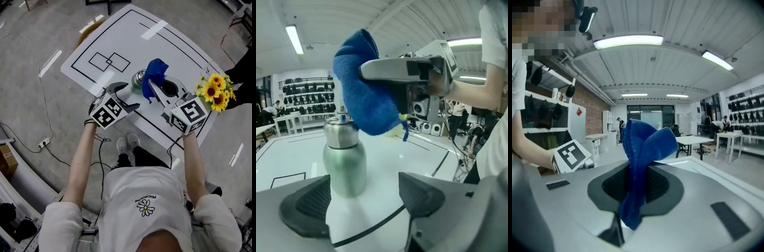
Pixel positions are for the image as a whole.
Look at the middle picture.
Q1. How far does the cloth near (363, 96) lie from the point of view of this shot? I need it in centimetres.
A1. Around 12.2 cm.

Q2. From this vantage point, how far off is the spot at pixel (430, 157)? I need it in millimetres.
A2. Around 271 mm.

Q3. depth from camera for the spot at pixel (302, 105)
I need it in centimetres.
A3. Around 223.2 cm.

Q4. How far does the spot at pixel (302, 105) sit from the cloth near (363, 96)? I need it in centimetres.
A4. Around 363.1 cm.

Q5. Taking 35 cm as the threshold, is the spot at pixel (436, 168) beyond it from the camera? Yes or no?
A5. No.

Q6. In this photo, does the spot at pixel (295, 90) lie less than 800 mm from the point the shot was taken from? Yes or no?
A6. No.

